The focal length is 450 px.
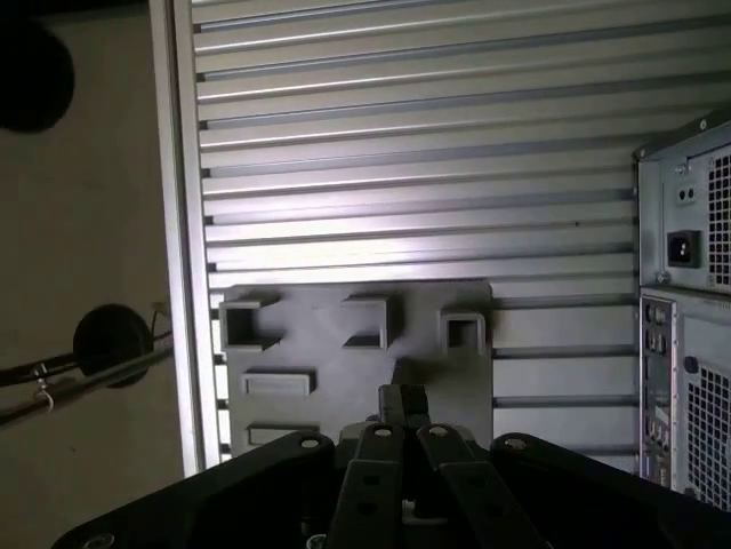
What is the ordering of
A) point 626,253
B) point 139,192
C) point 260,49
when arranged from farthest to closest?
point 139,192 > point 260,49 > point 626,253

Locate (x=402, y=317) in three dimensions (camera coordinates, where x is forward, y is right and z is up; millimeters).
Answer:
(358, 29, -30)

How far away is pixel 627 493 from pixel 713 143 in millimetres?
256

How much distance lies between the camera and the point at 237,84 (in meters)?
0.37

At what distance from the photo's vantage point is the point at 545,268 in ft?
1.13

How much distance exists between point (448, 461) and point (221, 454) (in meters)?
0.35

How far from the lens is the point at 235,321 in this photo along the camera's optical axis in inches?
13.96

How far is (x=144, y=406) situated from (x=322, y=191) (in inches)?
45.28

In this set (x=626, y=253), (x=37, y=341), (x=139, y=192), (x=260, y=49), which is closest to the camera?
(x=626, y=253)

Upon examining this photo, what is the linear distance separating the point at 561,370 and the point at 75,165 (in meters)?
1.37

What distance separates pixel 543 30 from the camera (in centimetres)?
33.3

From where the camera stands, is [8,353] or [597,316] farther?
[8,353]

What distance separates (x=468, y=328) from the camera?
33.8 cm

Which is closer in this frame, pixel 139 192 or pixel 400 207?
pixel 400 207

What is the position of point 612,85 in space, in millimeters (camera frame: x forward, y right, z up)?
(329, 182, 143)

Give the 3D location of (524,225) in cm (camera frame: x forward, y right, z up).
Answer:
(34.6, 12.2, 4.1)

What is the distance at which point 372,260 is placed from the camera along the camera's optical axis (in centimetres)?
36.4

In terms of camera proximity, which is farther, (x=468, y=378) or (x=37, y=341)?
(x=37, y=341)

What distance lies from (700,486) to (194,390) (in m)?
0.38

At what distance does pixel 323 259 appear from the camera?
37.1cm

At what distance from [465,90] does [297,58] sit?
137mm

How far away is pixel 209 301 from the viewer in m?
0.39

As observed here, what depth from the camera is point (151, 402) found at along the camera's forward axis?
4.113ft
